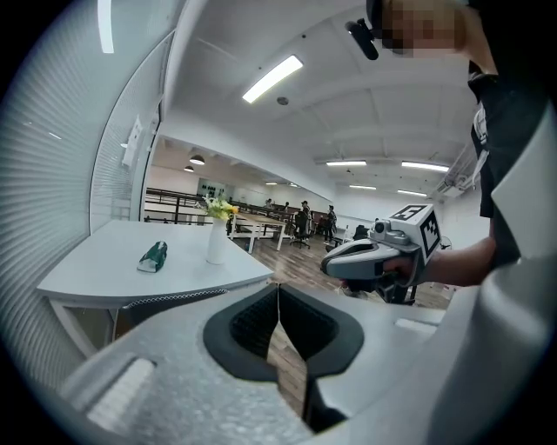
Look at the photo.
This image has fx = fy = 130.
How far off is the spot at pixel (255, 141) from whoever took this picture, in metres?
3.40 metres.
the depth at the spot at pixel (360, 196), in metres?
5.24 metres.
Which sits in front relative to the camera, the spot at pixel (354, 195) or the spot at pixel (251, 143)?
The spot at pixel (251, 143).
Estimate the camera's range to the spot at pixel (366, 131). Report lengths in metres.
2.78 metres.
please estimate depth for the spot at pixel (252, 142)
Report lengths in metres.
3.36 metres.
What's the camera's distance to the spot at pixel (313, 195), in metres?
5.72 metres.
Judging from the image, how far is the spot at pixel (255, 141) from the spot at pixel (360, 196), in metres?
4.89 metres.
